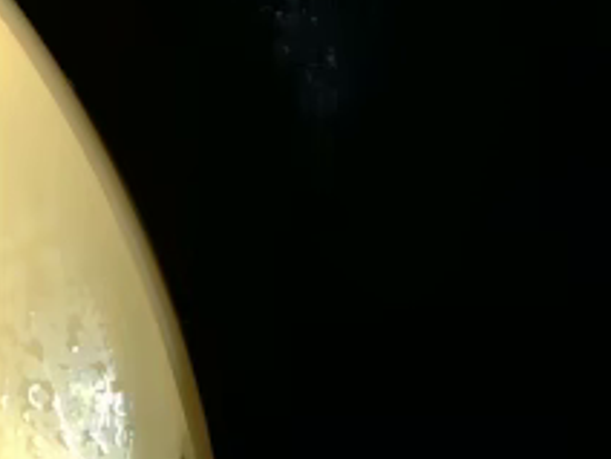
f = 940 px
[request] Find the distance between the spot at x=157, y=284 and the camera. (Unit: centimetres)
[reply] 9.9 cm
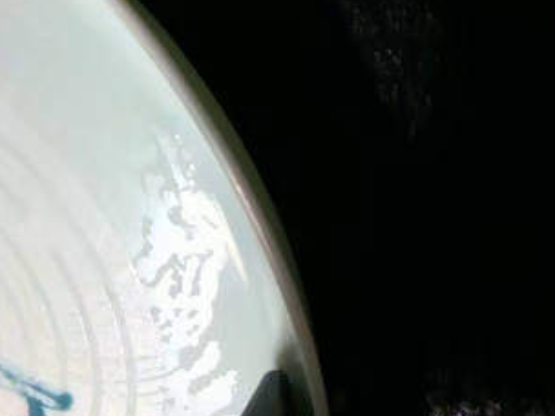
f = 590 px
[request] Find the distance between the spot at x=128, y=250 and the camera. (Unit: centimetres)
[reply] 10.0 cm
